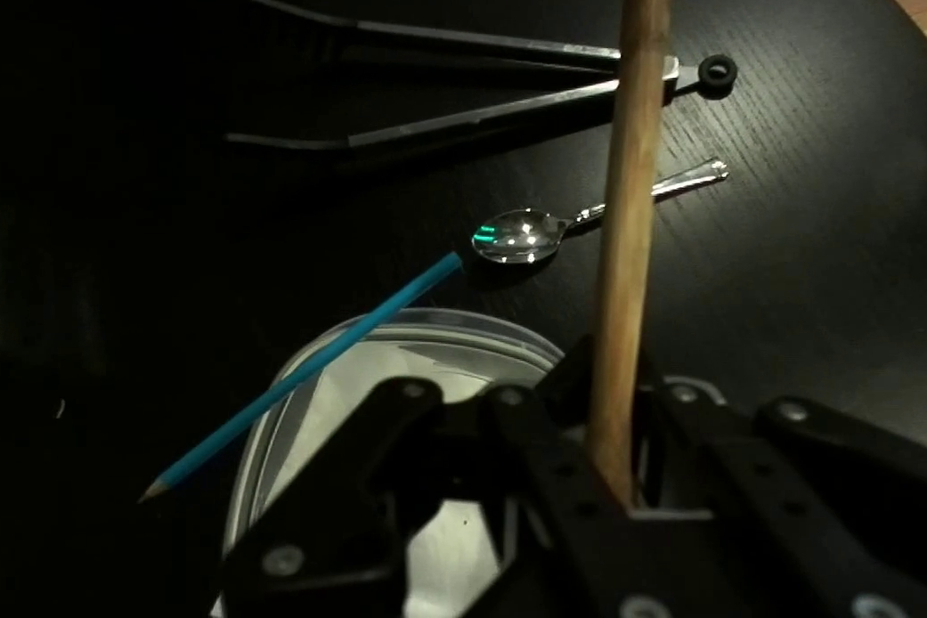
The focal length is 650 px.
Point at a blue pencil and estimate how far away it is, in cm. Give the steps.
Position in the image: (305, 369)
Endpoints: (139, 500), (457, 256)
Size in pixels = √((457 − 139)² + (500 − 256)²) = 401 px
Real size ≈ 17.2 cm
Depth = focal length × real size / size in pixels = 650 × 17.2 / 401 = 27.9 cm
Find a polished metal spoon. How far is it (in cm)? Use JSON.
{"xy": [518, 236], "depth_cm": 39.1}
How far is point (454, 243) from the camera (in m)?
0.408
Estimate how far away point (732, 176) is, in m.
0.397
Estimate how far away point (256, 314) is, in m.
0.411
